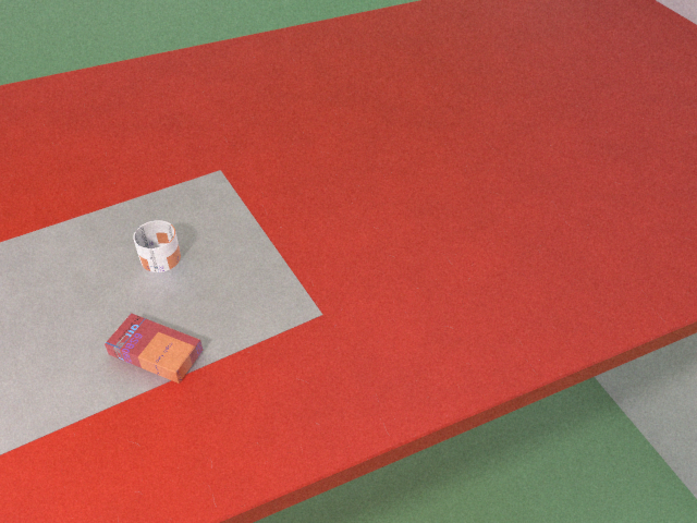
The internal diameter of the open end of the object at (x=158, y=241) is 0.041 m.
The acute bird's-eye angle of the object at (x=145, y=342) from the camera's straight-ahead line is 67 deg.
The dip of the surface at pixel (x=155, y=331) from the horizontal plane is 0 deg.
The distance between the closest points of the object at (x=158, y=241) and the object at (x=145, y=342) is 0.070 m.
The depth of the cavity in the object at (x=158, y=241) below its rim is 0.033 m.
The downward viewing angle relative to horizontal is 46 deg.
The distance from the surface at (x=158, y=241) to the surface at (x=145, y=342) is 0.149 m.
